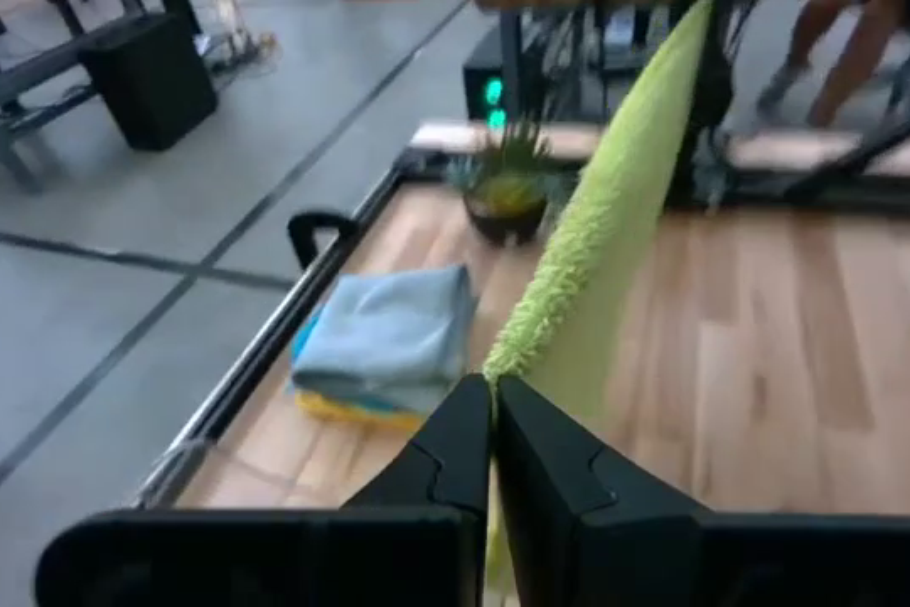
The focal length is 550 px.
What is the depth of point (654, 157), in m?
0.184
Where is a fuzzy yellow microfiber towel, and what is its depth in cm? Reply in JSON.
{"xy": [553, 348], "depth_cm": 15.0}
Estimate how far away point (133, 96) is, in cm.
302.0
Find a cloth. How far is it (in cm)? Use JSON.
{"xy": [385, 348], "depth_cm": 50.6}
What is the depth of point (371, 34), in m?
4.304
